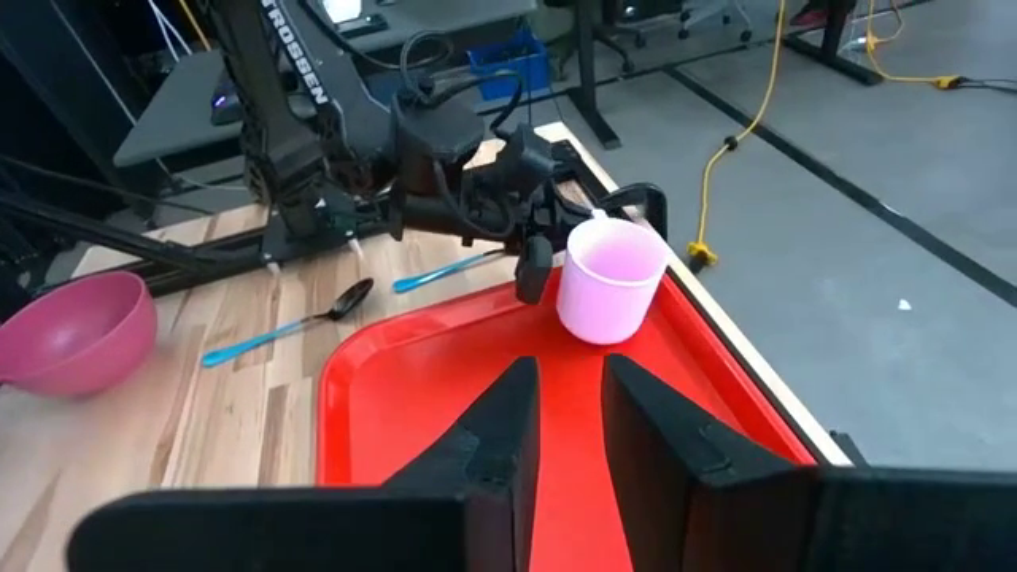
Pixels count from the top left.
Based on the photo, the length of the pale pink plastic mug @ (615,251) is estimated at 116 millimeters.
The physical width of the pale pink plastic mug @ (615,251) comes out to 78 millimeters.
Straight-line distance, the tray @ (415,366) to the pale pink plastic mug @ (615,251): 224 millimeters.
